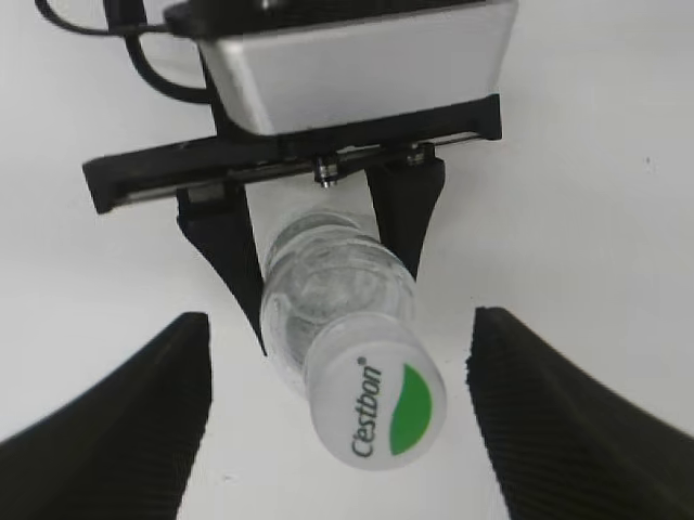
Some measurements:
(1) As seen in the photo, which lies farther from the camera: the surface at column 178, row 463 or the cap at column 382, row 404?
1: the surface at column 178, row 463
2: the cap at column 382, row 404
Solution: 2
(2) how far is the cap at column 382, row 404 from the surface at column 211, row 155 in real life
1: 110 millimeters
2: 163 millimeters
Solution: 1
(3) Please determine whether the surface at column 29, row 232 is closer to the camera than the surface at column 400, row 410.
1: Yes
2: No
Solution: 2
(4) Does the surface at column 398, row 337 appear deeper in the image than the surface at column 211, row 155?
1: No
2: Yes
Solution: 1
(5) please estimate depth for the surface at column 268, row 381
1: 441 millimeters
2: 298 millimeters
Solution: 2
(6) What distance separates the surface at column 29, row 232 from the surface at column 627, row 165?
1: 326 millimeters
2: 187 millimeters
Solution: 1
